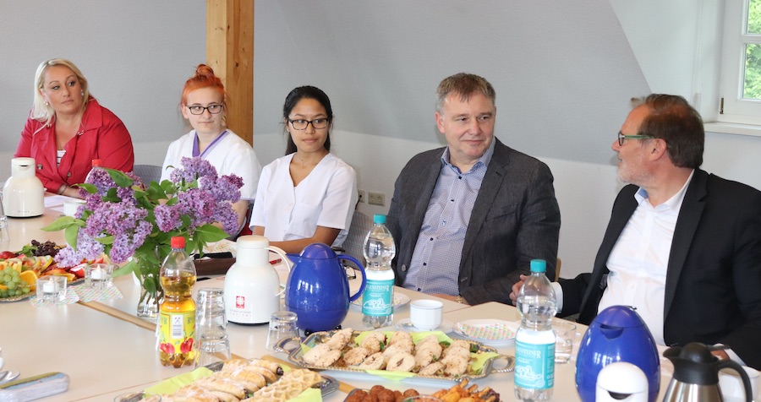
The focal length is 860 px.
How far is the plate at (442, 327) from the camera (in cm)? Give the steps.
Edges: (395, 324), (452, 327)
True size ≈ 13.9 cm
Apparent size = √((452 − 395)² + (327 − 324)²) = 57 px
Distance from the camera = focal length × true size / apparent size = 860 × 13.9 / 57 = 209.7 cm
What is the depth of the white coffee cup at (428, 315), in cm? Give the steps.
Edges: (409, 315), (442, 315)
True size ≈ 7.8 cm
Apparent size = 442 − 409 = 33 px
Distance from the camera = focal length × true size / apparent size = 860 × 7.8 / 33 = 203.3 cm
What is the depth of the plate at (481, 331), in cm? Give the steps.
Edges: (453, 326), (515, 335)
True size ≈ 15.0 cm
Apparent size = √((515 − 453)² + (335 − 326)²) = 63 px
Distance from the camera = focal length × true size / apparent size = 860 × 15.0 / 63 = 204.8 cm
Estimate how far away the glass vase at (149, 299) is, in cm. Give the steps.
Edges: (141, 283), (137, 315)
True size ≈ 8.3 cm
Apparent size = √((141 − 137)² + (315 − 283)²) = 32 px
Distance from the camera = focal length × true size / apparent size = 860 × 8.3 / 32 = 223.1 cm
